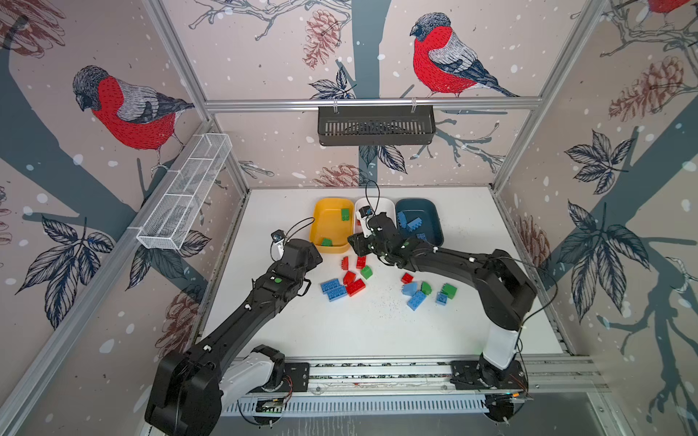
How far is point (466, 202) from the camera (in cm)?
118.2
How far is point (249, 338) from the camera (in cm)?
50.0
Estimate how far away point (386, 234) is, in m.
0.69
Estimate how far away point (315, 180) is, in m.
1.25
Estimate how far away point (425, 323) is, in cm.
84.3
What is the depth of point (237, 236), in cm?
106.6
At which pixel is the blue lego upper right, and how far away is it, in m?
(402, 219), 1.072 m
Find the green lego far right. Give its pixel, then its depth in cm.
(446, 288), 89.5 cm
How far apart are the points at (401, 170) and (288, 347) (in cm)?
84.0
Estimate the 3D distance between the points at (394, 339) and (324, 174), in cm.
74.8
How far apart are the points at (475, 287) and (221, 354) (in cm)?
47.1
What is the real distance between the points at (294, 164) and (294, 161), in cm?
1.3
